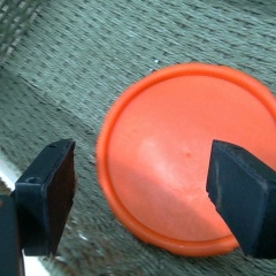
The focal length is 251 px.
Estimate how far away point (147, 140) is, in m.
0.208
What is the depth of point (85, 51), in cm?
28.3
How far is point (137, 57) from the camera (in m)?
0.256
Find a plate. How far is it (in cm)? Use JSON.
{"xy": [184, 143], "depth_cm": 19.9}
